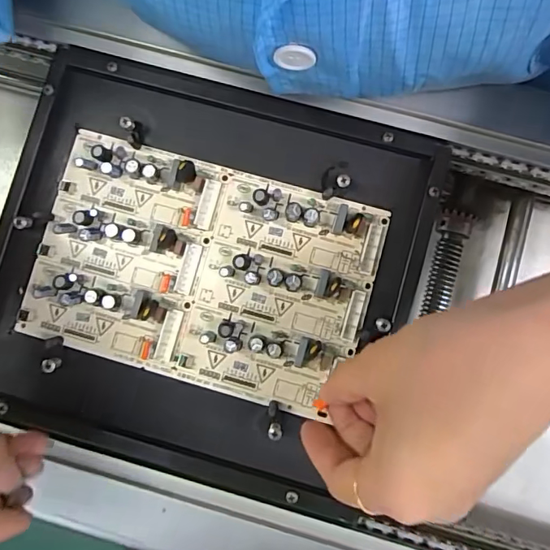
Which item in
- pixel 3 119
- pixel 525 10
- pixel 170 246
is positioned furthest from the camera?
pixel 3 119

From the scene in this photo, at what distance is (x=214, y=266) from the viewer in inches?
11.90

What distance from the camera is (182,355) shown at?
0.301 meters

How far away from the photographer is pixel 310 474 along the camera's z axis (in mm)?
293

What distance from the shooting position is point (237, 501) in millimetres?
303

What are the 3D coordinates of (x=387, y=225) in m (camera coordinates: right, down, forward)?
(0.072, -0.032, 0.302)

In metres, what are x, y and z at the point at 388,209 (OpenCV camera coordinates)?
(0.073, -0.042, 0.301)

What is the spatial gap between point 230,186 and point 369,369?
15.0 centimetres

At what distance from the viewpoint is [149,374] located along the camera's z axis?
30.4 cm

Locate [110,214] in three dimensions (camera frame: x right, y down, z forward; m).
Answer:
(-0.107, -0.040, 0.306)

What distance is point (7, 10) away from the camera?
267 millimetres

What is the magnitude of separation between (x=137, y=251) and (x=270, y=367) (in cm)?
11.2

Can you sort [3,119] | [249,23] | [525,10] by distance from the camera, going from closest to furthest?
[525,10] → [249,23] → [3,119]

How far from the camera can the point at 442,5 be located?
0.598 feet

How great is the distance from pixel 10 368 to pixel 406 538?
0.264 meters

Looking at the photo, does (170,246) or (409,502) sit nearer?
(409,502)

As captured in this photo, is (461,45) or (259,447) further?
(259,447)

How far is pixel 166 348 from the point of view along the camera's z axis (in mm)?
299

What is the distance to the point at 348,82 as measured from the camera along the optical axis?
234mm

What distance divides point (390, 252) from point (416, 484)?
149 mm

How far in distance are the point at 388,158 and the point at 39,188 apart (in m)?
0.226

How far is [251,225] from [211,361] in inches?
3.50
